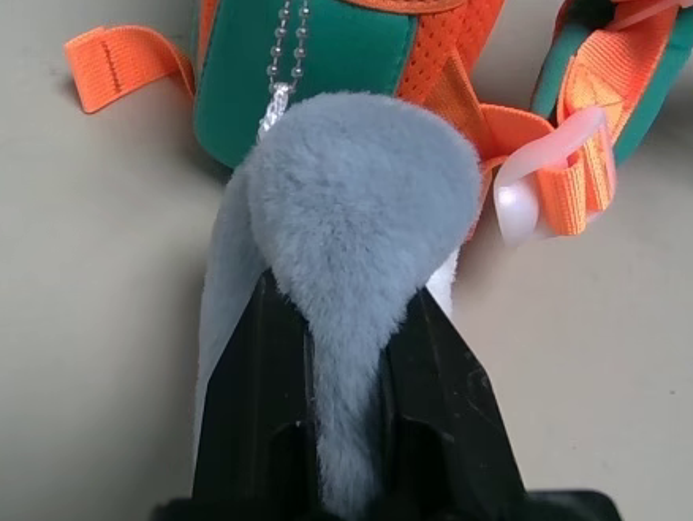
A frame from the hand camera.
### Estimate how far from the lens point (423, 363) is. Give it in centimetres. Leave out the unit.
8.9

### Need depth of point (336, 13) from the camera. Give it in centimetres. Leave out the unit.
16.0

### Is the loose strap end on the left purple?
No, the loose strap end on the left is orange.

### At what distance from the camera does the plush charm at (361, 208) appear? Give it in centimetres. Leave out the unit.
10.5

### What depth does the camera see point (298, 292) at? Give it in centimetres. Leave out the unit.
9.9

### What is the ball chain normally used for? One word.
Hanging

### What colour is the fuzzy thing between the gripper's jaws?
The fuzzy thing is greyish blue.

